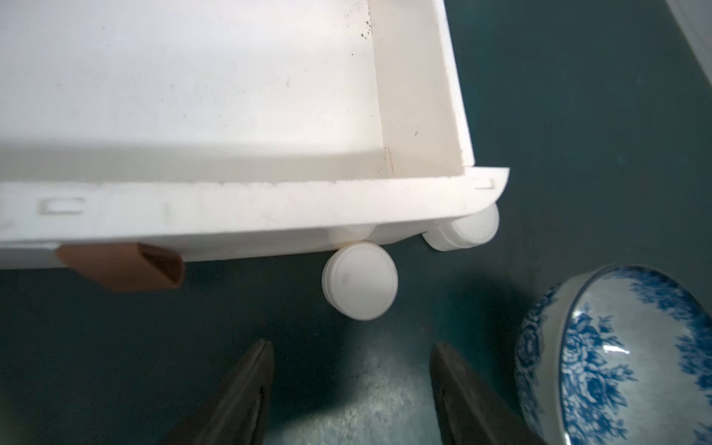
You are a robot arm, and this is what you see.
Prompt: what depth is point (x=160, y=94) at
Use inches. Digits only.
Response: 5.4

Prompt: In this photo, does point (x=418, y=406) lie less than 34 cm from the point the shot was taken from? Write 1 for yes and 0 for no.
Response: 1

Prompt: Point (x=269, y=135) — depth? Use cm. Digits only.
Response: 14.7

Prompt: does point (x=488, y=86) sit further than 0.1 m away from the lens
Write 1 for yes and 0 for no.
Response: 1

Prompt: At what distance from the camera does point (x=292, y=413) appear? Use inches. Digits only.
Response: 4.9

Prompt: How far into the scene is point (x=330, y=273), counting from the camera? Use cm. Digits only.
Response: 11.5

